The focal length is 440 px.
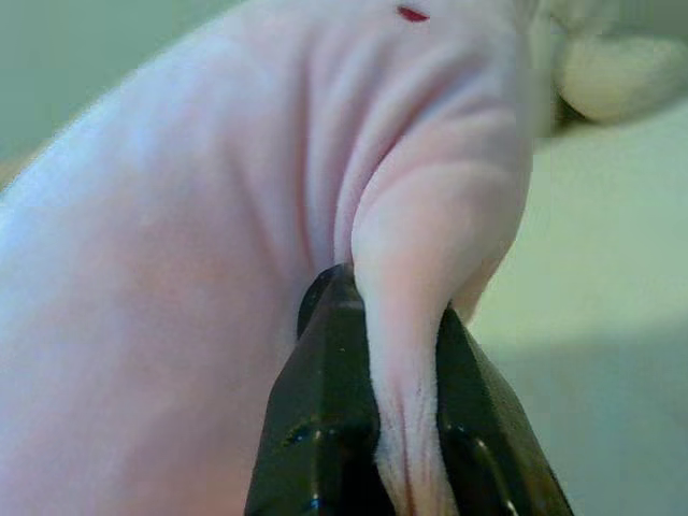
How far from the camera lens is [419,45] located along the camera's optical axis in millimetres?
113

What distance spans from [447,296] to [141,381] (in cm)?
6.0

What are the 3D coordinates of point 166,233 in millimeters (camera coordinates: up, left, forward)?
(4, 40, 98)

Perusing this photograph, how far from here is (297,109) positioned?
111mm

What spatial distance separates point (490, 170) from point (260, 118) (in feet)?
0.190

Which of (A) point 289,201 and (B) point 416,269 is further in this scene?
(A) point 289,201

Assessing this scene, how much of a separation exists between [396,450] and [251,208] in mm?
66

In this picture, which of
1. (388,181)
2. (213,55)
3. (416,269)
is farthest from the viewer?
(213,55)

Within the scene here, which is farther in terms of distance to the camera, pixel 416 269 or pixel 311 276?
pixel 311 276

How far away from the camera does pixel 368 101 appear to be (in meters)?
0.107

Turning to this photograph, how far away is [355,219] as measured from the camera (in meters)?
0.094

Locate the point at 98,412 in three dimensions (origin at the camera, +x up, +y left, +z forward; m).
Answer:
(-0.029, 0.045, 0.080)

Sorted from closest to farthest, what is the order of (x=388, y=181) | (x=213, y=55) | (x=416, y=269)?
(x=416, y=269) < (x=388, y=181) < (x=213, y=55)

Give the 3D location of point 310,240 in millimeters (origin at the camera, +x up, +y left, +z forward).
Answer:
(3, 7, 103)

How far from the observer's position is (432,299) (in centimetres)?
6.9

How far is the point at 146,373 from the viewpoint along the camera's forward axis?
0.277 feet

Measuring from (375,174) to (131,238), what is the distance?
0.056 metres

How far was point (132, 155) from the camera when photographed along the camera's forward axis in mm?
107

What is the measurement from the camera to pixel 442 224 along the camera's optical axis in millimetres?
81

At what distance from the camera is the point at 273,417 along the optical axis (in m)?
0.062

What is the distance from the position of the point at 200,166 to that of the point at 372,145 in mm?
42

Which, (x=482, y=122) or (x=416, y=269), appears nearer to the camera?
(x=416, y=269)

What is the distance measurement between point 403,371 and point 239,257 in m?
0.052
